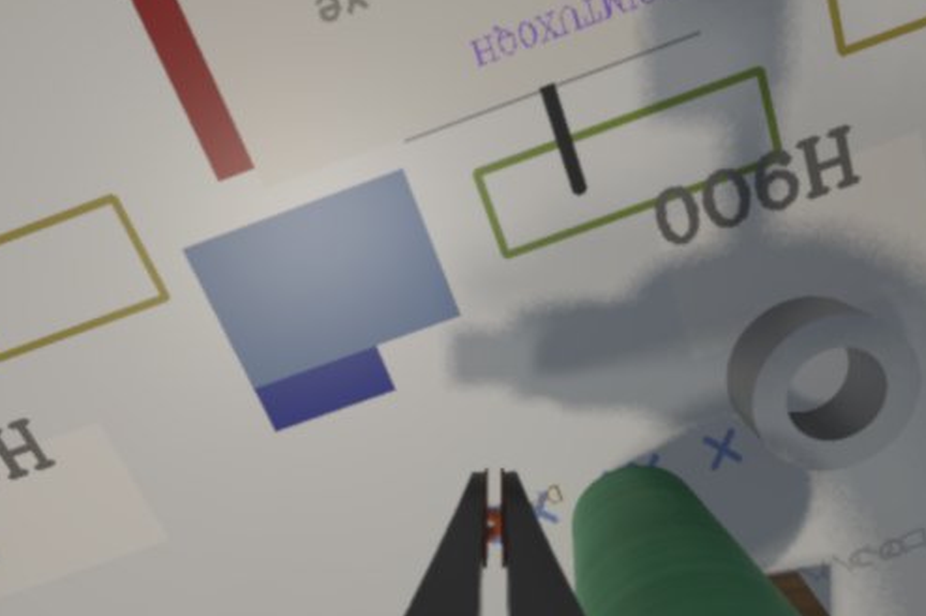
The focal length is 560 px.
Q: left or right to line up w/ the roll of tape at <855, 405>? Answer in a sentence.
A: To reach the roll of tape, the hand has to go right.
Q: left or right to line up w/ the cup? Answer in a sentence.
A: To reach the cup, the hand has to go right.
Q: left or right to line up w/ the point at <795, 598>? Answer in a sentence.
A: To reach the point at <795, 598>, the hand has to go right.
Q: left or right to line up w/ the point at <424, 115>? Answer in a sentence.
A: To reach the point at <424, 115>, the hand has to go left.
Q: fingertips to the nut, full move in tool frame pls
Answer in a sentence.
A: To land the fingertips on the nut, translate the gripper 0.000 metres to the right, 0.051 metres down and 0.049 metres forward.
Q: How big a vertical shift, in the gripper's own frame, aims the gripper at the cup? Answer in a sentence.
A: The gripper's vertical error to the cup, expressed in its own frame, is 0.020 metres down.
Q: How far above or below the gripper's pointing line is the point at <795, 598> in the wrist camera image? Answer in a sentence.
A: Aligning the fingers with the point at <795, 598>, as seen in the wrist camera, takes a vertical move of 0.075 metres down.
